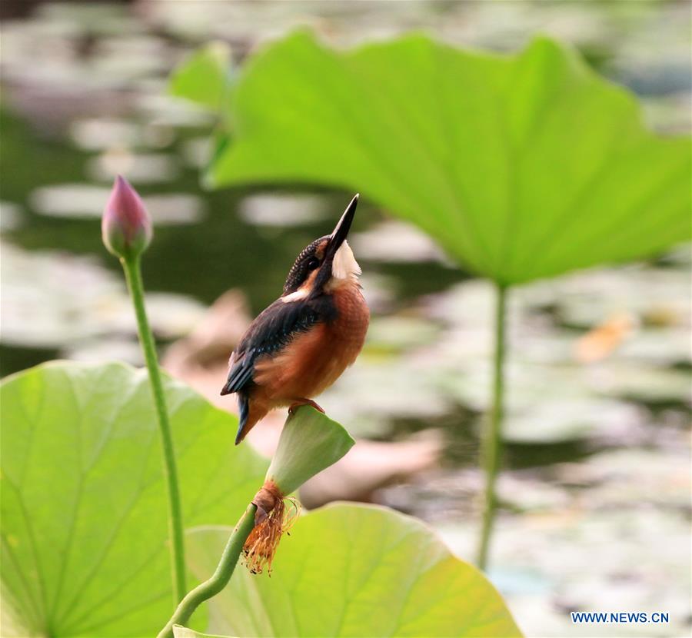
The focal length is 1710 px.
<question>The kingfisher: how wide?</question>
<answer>about 5.4 cm</answer>
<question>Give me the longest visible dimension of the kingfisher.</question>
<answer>about 14.7 cm</answer>
